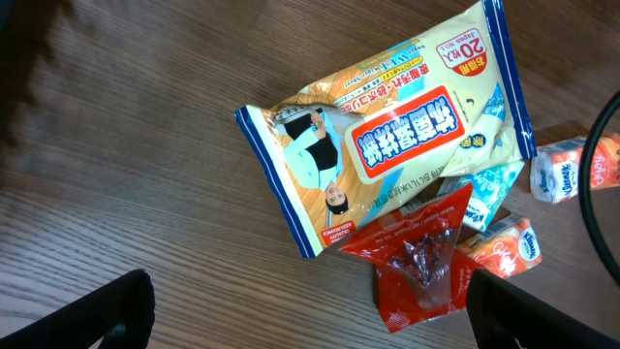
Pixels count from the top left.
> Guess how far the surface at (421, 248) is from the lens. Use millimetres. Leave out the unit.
239
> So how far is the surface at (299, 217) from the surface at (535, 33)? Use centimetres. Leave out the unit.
26.9
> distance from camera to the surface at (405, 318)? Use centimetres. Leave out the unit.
29.5
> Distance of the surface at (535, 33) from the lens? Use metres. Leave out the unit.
0.282
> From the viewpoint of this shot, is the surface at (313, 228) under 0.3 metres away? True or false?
true
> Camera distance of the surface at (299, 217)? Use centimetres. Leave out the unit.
25.2
